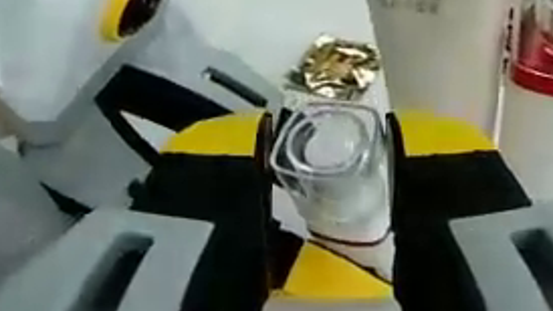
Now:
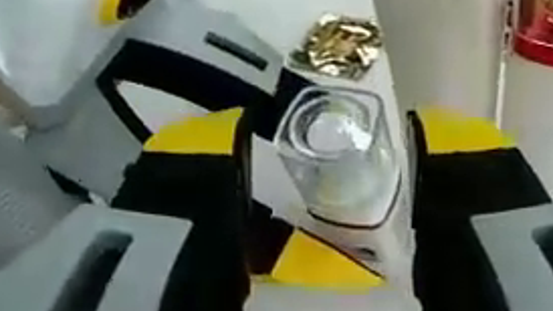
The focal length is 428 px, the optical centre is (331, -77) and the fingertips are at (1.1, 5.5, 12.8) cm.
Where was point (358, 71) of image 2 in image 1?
[354, 93]
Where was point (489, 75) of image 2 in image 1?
[488, 103]
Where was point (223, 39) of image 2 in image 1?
[221, 74]
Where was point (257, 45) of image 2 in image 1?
[256, 81]
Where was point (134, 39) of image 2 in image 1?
[130, 65]
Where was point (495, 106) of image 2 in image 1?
[493, 131]
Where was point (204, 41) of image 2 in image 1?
[202, 75]
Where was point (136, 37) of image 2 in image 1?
[132, 63]
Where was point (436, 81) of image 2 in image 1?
[435, 108]
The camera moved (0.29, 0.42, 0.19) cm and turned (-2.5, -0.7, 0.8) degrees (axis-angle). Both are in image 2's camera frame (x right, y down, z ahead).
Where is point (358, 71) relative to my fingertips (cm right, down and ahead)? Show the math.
Match in image 1: (354, 93)
Lens distortion: small
With the camera's turn undone = (354, 93) rotated by (2.5, 0.7, -0.8) degrees = (361, 71)
Shift in x = 361 - 358 = 3 px, too small to triangulate
Depth by eye ≈ 28.7 cm
Right of the camera ≈ 1.9 cm
Down from the camera ≈ 10.4 cm
Offset = (right, down, depth) - fingertips = (1.9, 10.4, 28.7) - (1.1, 5.5, 12.8) = (0.8, 4.9, 15.9) cm
Between the fingers? no
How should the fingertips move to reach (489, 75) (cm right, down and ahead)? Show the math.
Match in image 1: (488, 103)
Lens distortion: too large to triangulate
Depth by eye ≈ 13.6 cm
Right of the camera ≈ 5.6 cm
Down from the camera ≈ 5.3 cm
Offset = (right, down, depth) - fingertips = (5.6, 5.3, 13.6) - (1.1, 5.5, 12.8) = (4.5, -0.2, 0.8) cm
Between the fingers? maybe
